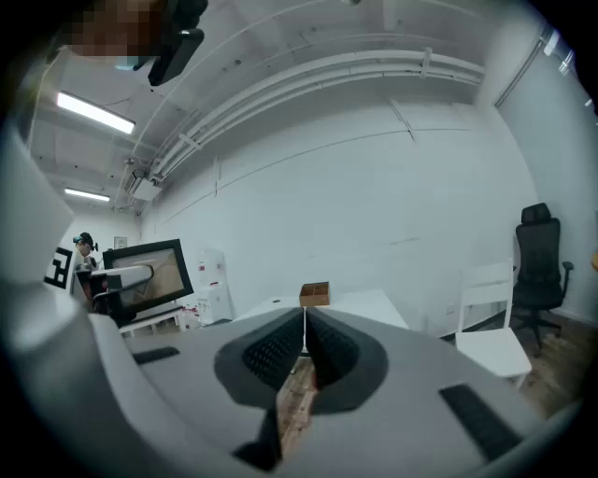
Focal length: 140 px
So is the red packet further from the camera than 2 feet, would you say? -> I'd need a view that shows the red packet, and this one doesn't.
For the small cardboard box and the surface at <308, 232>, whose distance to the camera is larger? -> The surface at <308, 232>.
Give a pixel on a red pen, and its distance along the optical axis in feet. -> I can't tell, because I don't see any red pen.
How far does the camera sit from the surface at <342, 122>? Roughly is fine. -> 4 feet.
